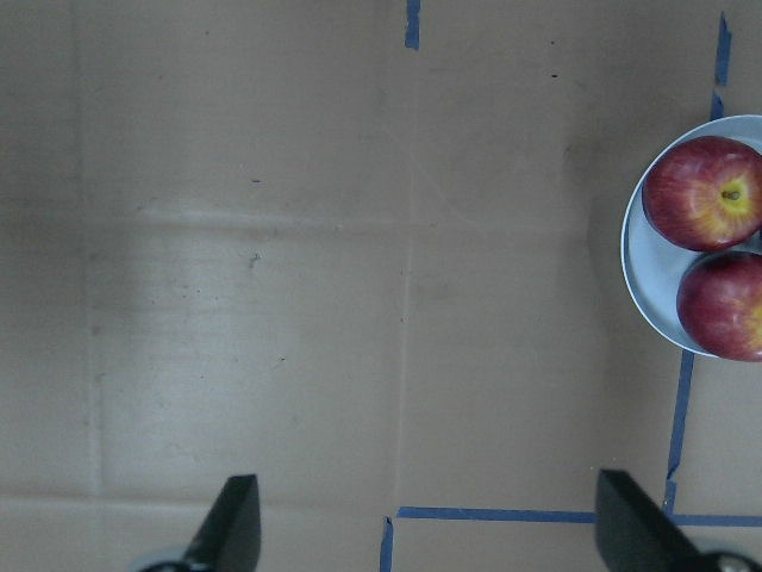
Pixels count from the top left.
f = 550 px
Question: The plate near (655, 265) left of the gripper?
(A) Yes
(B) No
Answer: (B) No

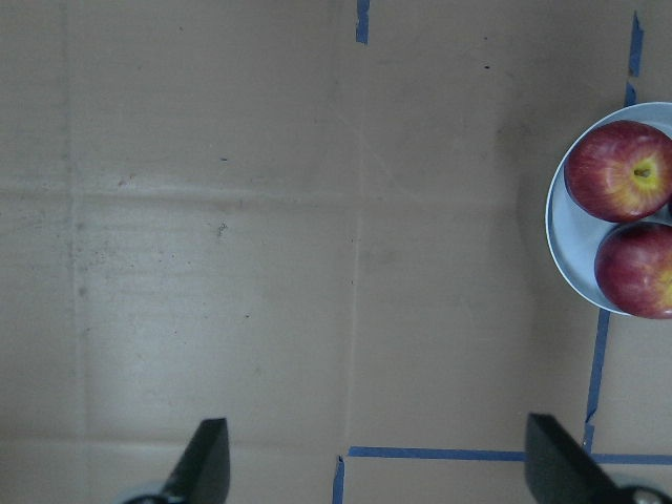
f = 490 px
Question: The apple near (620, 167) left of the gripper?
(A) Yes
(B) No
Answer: (B) No

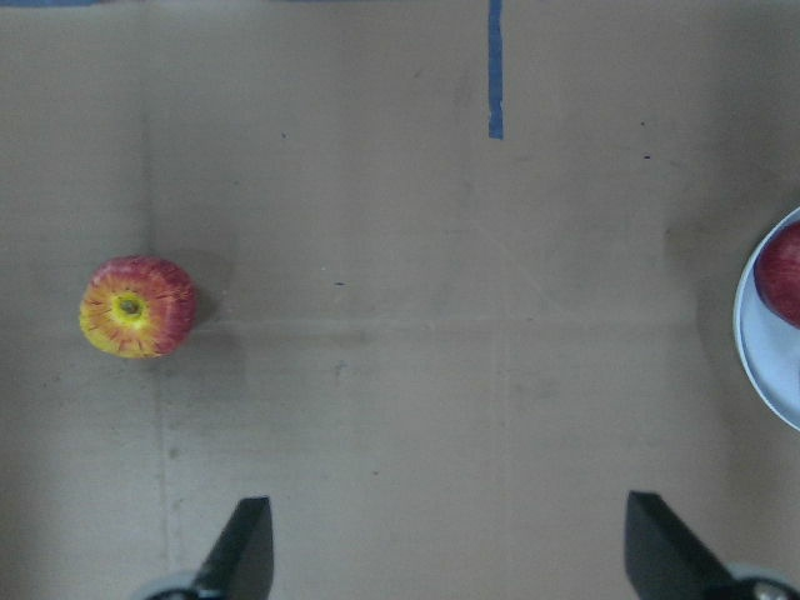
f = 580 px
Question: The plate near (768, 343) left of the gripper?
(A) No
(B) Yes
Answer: (A) No

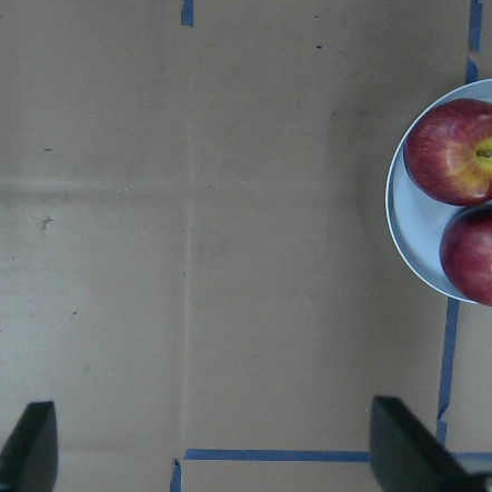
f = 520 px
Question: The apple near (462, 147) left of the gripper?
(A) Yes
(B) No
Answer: (B) No

